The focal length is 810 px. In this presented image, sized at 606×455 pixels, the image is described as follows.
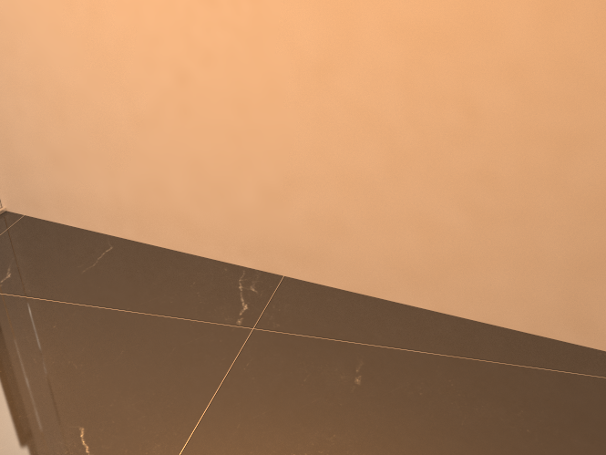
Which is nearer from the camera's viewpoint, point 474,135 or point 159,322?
point 474,135

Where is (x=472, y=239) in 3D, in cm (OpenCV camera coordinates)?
(53, 4, 258)

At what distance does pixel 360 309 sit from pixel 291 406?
1.74ft

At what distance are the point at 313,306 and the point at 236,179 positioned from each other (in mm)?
536

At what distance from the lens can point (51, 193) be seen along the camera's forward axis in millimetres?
3465

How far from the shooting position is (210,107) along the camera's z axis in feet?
9.27

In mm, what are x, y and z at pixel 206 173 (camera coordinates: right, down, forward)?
(-359, -200, 2984)

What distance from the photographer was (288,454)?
7.35 feet

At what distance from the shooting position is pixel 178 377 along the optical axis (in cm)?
256

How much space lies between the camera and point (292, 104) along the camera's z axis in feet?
8.73

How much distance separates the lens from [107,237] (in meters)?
3.39

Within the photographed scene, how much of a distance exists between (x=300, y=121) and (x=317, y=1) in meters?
0.41

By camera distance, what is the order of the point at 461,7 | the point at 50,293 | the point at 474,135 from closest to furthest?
the point at 461,7 → the point at 474,135 → the point at 50,293

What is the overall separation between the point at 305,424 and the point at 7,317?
4.10 feet

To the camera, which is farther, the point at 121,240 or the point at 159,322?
the point at 121,240

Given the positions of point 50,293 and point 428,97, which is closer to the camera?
point 428,97

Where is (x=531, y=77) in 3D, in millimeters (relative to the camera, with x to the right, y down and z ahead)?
(628, -414, 2251)

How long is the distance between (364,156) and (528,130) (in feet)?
1.75

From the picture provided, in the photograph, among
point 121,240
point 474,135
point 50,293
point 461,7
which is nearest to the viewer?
point 461,7

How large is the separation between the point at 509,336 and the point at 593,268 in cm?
36

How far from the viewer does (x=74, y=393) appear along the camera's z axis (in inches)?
99.1

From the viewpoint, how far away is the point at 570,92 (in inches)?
87.5

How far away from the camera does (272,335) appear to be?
2.72 meters
